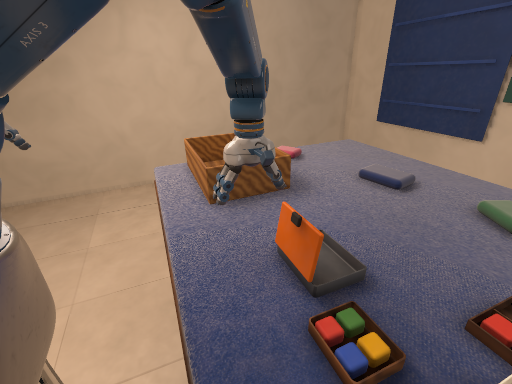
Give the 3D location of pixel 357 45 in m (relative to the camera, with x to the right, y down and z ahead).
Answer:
(1.376, -1.986, 3.555)

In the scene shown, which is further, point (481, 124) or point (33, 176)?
point (33, 176)

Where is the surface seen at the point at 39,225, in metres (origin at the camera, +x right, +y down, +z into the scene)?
(-2.001, 0.310, 2.423)

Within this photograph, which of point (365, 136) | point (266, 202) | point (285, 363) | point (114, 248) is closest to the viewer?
point (285, 363)

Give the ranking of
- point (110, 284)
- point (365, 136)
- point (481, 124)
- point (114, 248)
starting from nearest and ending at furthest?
point (110, 284) < point (114, 248) < point (481, 124) < point (365, 136)

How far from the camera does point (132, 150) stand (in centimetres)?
304.3

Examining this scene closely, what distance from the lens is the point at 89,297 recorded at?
1624 mm

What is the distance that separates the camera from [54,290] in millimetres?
1685

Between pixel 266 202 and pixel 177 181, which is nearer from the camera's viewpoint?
pixel 266 202

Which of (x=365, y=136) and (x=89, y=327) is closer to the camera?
(x=89, y=327)

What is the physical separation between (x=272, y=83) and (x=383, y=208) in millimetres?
2795

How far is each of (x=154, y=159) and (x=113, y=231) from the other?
3.768 feet

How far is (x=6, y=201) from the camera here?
108.64 inches

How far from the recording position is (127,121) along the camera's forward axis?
2.910 m

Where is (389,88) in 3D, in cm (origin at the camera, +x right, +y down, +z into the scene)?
(161.5, -125.2, 317.2)

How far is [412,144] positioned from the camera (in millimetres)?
3078

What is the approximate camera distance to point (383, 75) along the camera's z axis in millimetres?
3267

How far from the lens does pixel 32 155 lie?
8.843 ft

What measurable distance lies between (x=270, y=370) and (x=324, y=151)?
4.764 ft

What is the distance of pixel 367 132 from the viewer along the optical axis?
3674 millimetres

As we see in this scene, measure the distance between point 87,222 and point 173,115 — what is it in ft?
4.809

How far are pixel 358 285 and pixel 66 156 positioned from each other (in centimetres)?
320.4

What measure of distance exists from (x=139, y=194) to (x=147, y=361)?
2.065 metres
